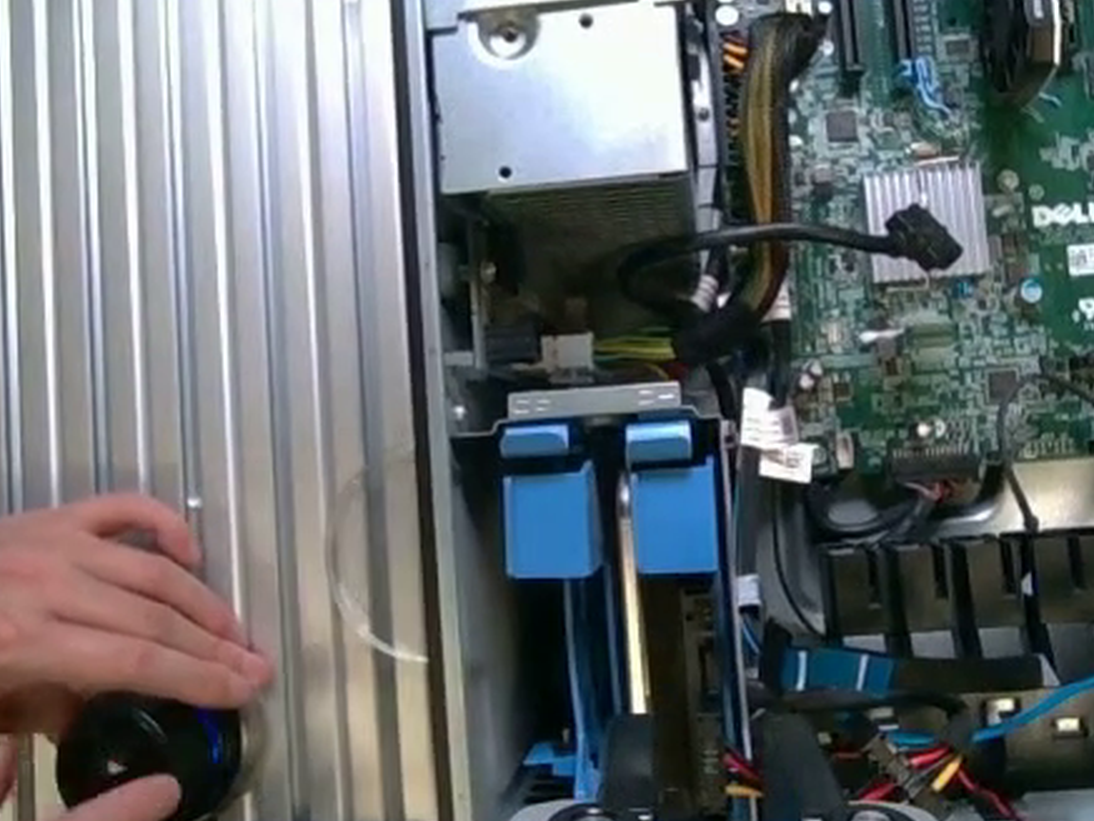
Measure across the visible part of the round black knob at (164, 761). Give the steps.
Real size ≈ 6.6 cm
Edge pixels: (61, 743), (239, 774)
Size in pixels = √((239 - 61)² + (774 - 743)²) = 181 px
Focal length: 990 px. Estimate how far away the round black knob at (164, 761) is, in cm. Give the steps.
Depth = focal length × real size / size in pixels = 990 × 6.6 / 181 = 36.1 cm
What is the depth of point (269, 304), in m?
0.43
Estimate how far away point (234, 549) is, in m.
0.42
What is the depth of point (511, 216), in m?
0.27
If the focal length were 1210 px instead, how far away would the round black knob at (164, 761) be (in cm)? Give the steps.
Depth = focal length × real size / size in pixels = 1210 × 6.6 / 181 = 44.1 cm
